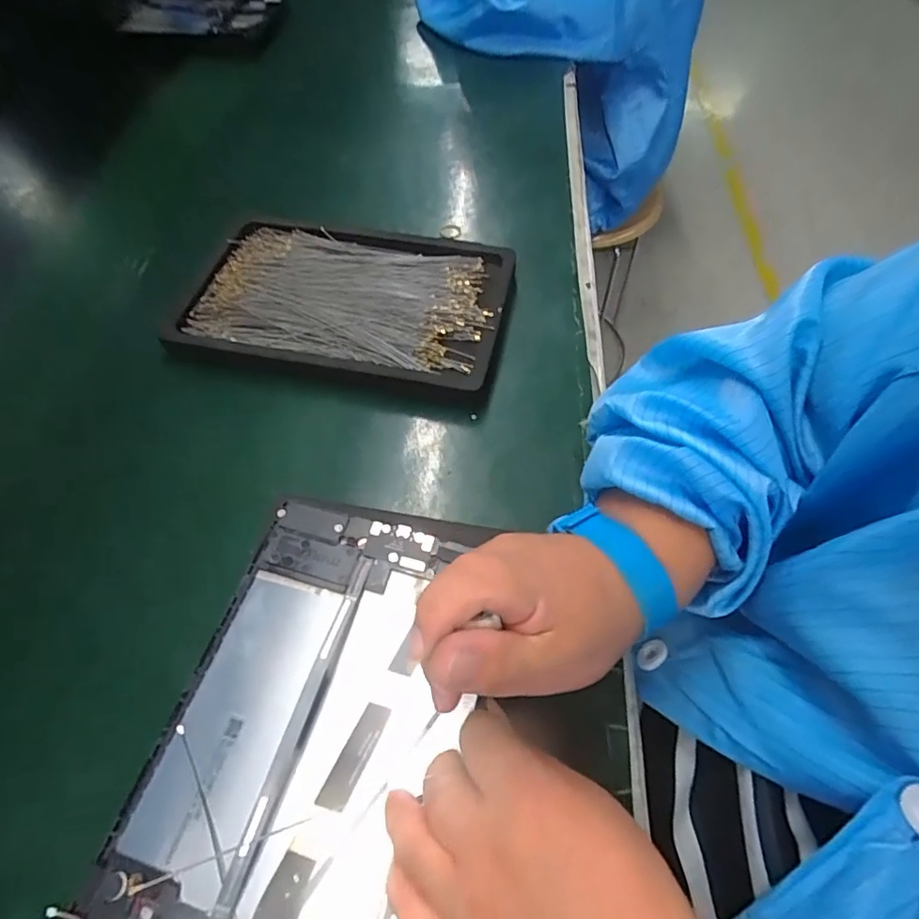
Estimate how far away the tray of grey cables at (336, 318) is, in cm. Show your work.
Endpoints: (200, 280), (501, 325)
Actual size ~ 24.1 cm
Size in pixels = sqrt((501 - 200)**2 + (325 - 280)**2) = 304 px
Focal length ~ 540 px
Depth = focal length * actual size / size in pixels = 540 * 24.1 / 304 = 42.8 cm
